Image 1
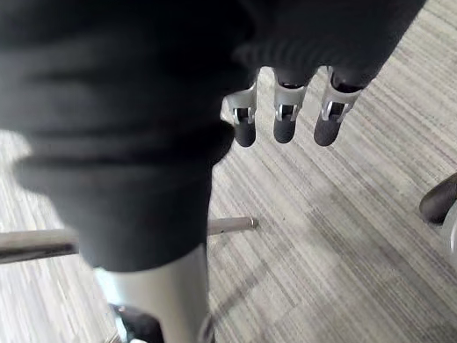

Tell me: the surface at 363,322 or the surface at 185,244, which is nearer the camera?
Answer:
surface at 185,244
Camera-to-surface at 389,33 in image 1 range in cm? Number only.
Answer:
7.4
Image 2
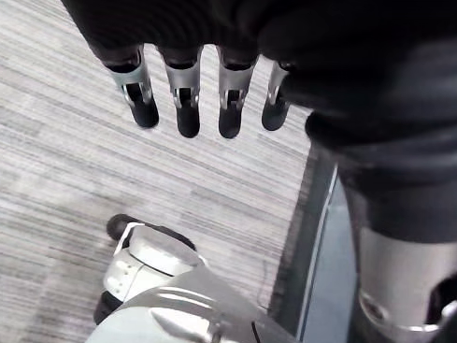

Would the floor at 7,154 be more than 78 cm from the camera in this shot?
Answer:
No
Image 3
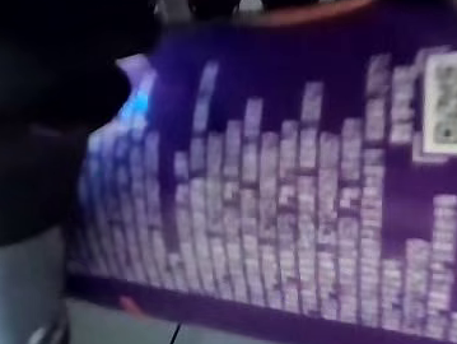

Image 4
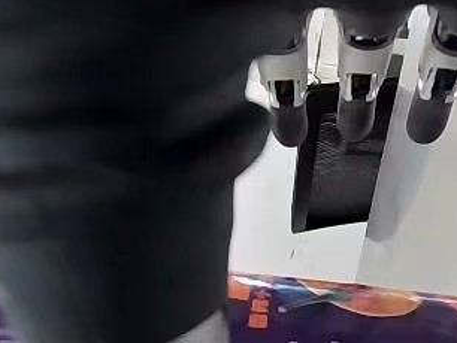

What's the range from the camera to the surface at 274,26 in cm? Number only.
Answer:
6.3
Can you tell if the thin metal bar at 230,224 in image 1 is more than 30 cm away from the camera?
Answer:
Yes
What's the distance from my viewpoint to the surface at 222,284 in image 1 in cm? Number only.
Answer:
71.8
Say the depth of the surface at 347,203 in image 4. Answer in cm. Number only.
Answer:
75.3
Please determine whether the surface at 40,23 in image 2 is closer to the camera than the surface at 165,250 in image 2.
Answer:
No
